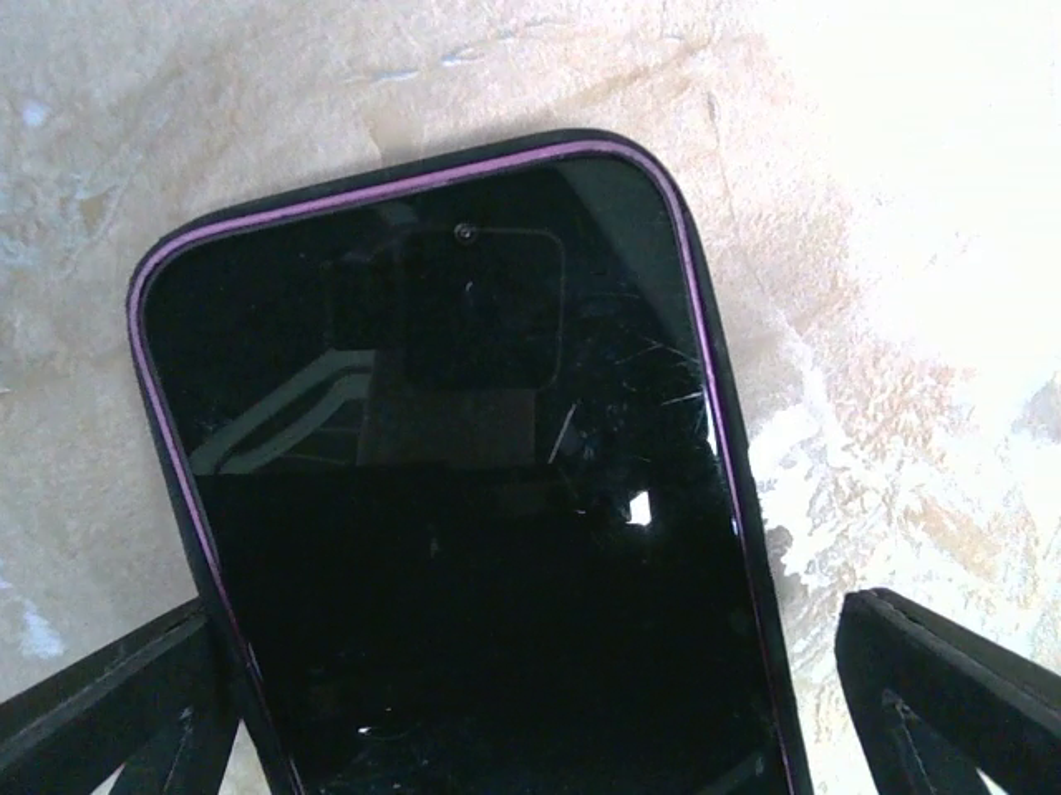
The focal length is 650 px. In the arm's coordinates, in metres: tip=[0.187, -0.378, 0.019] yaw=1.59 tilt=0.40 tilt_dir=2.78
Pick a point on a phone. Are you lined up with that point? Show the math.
Phone: pixel (440, 396)
Going straight down, the gripper lands at: (541, 628)
Gap right in the picture ~ -0.013 m
Gap up in the picture ~ 0.035 m
Picture right, in the arm's axes = (cos(yaw), sin(yaw)) = (cos(1.59), sin(1.59)) = (-0.019, 1.000)
Picture up, in the arm's axes = (-sin(yaw), cos(yaw)) = (-1.000, -0.019)
Move = gap right * picture right + gap up * picture up = -0.013 * (-0.019, 1.000) + 0.035 * (-1.000, -0.019) = (-0.035, -0.014) m
Goal = tip + move = (0.187, -0.378) + (-0.035, -0.014) = (0.152, -0.392) m
Distance to move = sqrt((-0.035)**2 + (-0.014)**2) = 0.038 m
Lined up (within 0.02 m)? 0.038 >= 0.02, so no
